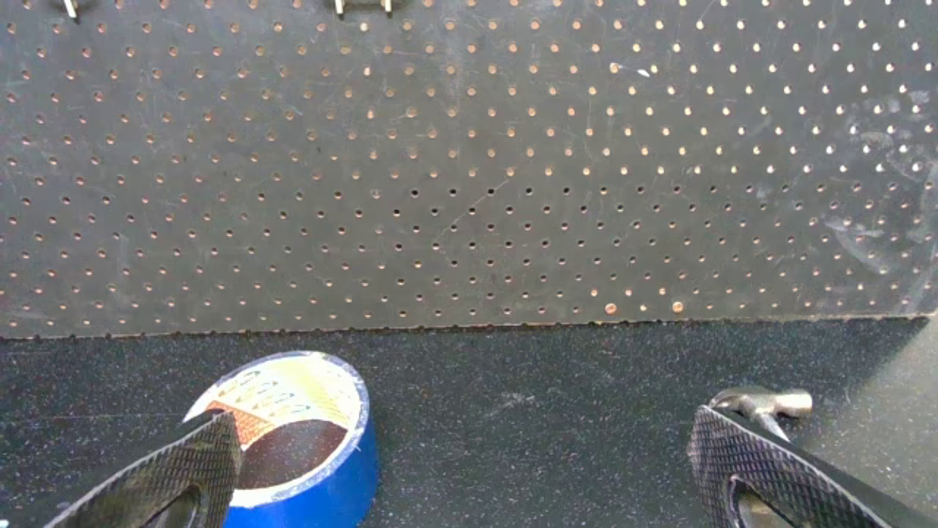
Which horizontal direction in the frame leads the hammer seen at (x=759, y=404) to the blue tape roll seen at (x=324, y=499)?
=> left
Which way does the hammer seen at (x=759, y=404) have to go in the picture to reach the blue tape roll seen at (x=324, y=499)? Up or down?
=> down
